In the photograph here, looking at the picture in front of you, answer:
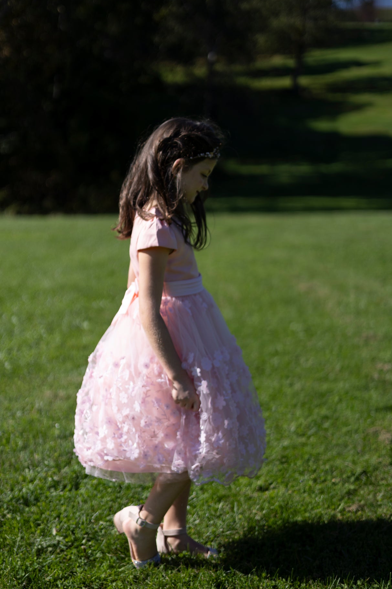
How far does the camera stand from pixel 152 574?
7.40ft

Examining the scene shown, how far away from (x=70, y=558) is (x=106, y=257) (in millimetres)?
5831

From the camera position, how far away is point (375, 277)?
7.55m

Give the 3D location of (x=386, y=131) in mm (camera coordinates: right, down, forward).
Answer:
(11458, -9790, 35662)

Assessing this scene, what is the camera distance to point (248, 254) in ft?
29.1

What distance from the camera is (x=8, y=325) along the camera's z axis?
16.4 ft

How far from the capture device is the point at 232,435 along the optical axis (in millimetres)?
2157

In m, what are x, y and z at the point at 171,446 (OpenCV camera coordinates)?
(-0.09, 0.55, 2.14)

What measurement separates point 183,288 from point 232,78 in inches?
994

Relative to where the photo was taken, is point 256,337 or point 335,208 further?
point 335,208

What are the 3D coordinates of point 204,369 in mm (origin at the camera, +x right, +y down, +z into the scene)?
(29, 275, 2176)

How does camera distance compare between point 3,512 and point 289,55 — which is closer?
point 3,512

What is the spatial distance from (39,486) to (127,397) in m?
0.90

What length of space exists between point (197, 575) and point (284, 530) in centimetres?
49

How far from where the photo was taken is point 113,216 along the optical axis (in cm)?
1453

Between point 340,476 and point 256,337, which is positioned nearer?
point 340,476

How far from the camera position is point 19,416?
3.39 metres

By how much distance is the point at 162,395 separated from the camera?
7.09ft

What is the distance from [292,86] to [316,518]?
138 feet

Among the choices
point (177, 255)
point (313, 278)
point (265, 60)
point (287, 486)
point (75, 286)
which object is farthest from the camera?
point (265, 60)

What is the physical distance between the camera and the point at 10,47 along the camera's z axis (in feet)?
40.2

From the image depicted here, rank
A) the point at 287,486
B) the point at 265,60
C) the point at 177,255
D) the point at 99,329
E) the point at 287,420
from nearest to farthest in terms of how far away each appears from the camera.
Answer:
the point at 177,255
the point at 287,486
the point at 287,420
the point at 99,329
the point at 265,60

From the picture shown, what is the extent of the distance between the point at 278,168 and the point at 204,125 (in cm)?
2753
